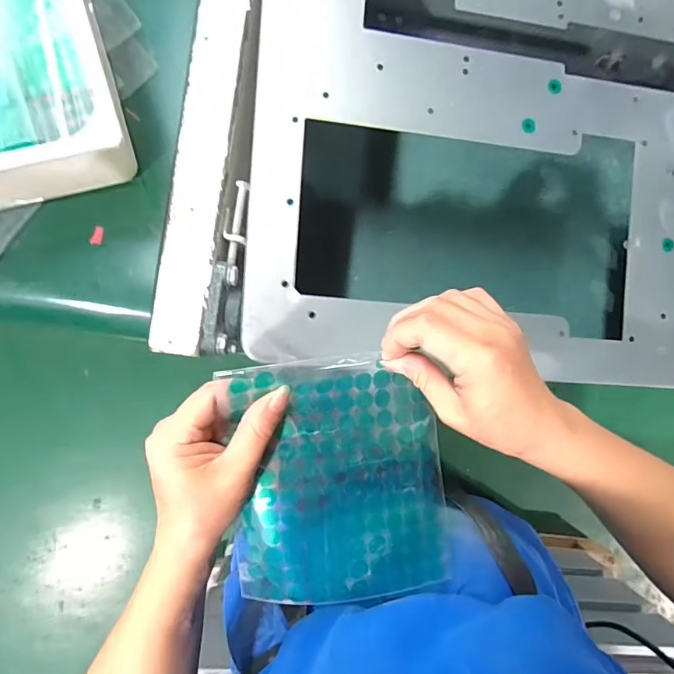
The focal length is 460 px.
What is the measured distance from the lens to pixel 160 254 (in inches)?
17.97

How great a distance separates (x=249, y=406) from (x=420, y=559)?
0.504ft

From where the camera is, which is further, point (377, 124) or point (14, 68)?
point (14, 68)

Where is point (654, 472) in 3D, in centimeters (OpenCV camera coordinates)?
(18.7, 8.0, 25.3)

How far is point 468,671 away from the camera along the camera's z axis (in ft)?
0.698

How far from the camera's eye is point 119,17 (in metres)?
0.466

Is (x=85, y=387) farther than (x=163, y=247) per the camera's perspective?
Yes

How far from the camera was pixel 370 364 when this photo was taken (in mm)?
291

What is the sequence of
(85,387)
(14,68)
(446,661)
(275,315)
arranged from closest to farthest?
(446,661)
(275,315)
(14,68)
(85,387)

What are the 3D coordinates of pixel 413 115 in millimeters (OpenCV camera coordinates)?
(60, -167, 353)

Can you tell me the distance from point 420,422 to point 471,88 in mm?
260

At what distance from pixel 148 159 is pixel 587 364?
1.445 ft

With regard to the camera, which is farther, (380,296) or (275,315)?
(380,296)

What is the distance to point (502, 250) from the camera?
0.489 m

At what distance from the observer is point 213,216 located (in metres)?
0.460

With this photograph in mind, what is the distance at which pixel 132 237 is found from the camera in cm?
45.7

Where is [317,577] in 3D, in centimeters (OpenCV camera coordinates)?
(-1.1, 14.7, 27.5)

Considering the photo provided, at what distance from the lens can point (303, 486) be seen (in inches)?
10.63

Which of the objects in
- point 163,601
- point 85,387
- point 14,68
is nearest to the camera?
point 163,601

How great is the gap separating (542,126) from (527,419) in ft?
0.820

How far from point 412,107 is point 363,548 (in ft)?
1.040

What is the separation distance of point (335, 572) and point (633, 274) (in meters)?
0.327

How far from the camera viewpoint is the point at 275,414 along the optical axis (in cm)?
26.0
